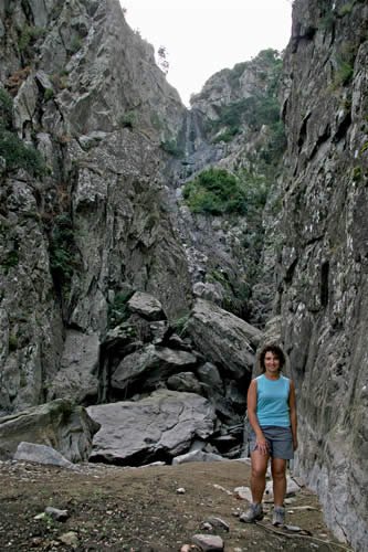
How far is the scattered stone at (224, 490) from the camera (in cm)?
726.6
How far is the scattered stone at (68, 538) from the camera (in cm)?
400.4
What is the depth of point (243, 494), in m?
6.980
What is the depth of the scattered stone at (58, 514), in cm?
446.5
